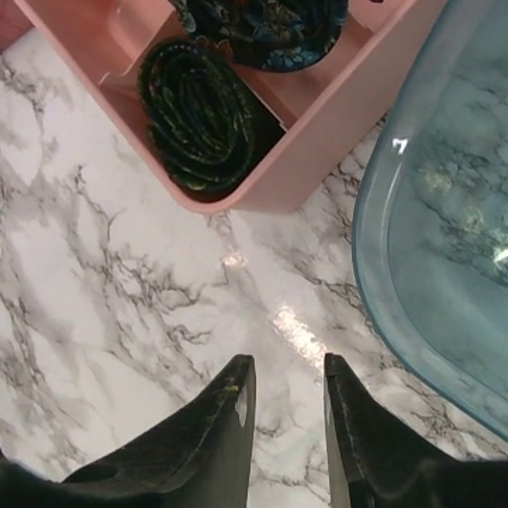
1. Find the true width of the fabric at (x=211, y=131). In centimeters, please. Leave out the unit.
5.8
